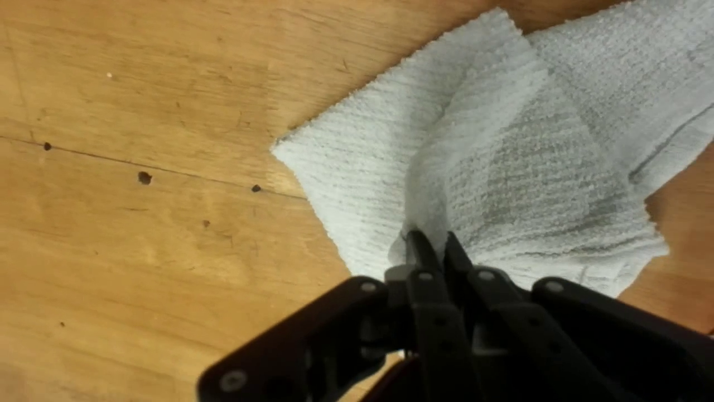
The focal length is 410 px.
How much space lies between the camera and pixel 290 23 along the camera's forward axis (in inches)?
8.13

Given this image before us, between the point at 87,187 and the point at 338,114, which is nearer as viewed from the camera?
the point at 338,114

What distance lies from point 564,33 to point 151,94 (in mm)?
219

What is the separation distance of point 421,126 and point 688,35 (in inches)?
4.49

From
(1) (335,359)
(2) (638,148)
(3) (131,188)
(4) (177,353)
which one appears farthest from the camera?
(4) (177,353)

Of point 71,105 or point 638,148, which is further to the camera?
point 71,105

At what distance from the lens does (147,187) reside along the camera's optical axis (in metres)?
0.268

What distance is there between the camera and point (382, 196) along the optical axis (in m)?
0.225

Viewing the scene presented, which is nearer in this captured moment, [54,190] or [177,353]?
[54,190]

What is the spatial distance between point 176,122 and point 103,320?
0.193 meters

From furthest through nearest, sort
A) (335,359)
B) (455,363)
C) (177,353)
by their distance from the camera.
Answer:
(177,353), (335,359), (455,363)

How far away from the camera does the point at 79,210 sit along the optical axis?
28.7 centimetres

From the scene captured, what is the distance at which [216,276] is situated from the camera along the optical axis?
28.7 cm

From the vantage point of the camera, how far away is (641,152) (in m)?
0.196

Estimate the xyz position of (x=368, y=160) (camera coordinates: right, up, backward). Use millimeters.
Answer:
(5, 23, -218)

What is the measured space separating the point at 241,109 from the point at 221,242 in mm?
94

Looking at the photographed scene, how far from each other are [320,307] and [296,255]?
0.523 ft

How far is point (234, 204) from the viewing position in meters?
0.260

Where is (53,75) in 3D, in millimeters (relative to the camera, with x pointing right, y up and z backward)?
(-184, 77, -247)

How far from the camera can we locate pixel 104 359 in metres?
0.351

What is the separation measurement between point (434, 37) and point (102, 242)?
265mm

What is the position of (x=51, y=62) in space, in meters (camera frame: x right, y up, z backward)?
(-0.183, 0.084, -0.244)

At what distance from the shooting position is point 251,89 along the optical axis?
0.739 feet
